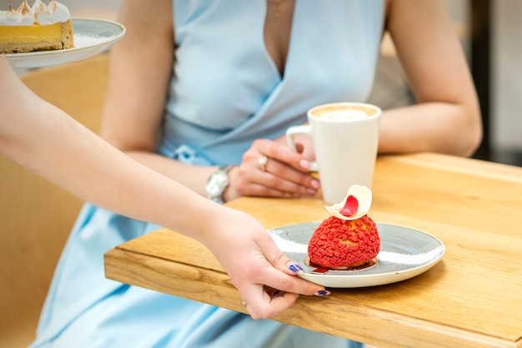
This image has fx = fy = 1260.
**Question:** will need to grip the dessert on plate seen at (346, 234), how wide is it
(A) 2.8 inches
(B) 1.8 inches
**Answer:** A

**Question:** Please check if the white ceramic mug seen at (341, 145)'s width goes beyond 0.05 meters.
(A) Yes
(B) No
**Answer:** A

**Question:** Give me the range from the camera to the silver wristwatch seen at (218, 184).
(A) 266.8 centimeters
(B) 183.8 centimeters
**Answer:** B

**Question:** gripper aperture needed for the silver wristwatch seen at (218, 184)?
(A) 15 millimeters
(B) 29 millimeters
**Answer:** B

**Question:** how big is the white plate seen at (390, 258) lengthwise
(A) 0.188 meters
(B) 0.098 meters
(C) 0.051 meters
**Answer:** A

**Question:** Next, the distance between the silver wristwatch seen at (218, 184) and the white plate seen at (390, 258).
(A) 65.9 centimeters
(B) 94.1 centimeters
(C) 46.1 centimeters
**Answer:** C

